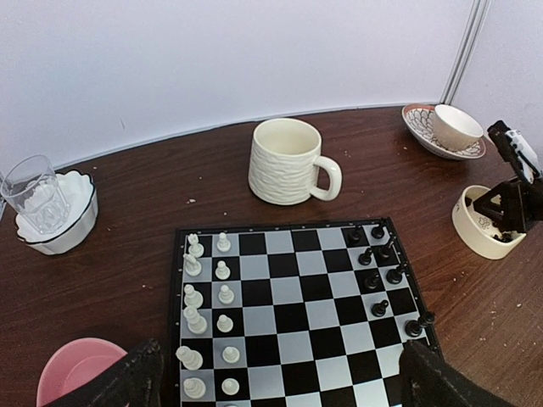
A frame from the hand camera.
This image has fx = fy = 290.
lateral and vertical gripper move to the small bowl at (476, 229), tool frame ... 28.4 cm right and 8.0 cm down
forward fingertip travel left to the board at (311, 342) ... 12.0 cm
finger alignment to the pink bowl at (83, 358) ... 20.4 cm left and 14.2 cm down
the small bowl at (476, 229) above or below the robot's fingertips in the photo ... above
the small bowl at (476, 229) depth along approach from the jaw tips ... 24.7 cm
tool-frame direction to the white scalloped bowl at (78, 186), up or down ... down
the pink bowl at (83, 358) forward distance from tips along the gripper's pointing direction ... 7.4 cm
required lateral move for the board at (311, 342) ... right
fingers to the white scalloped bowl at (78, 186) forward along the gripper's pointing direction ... 27.6 cm
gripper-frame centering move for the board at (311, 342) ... 3.0 cm right and 13.7 cm down
